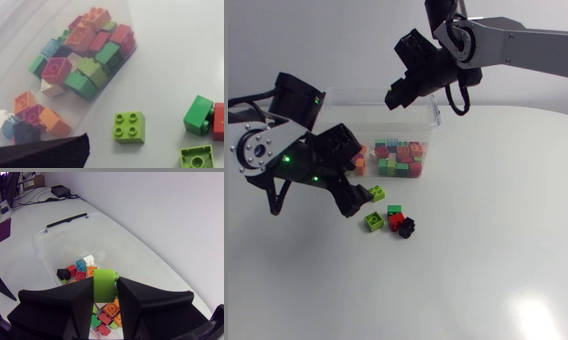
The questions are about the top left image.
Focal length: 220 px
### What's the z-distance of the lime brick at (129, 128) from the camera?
Approx. 23.1 centimeters

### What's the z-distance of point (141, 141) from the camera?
Approx. 23.6 centimeters

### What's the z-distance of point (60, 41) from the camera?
Approx. 20.4 centimeters

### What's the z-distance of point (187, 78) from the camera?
Approx. 25.8 centimeters

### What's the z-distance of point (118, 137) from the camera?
Approx. 23.4 centimeters

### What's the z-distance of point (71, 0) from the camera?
Approx. 18.8 centimeters

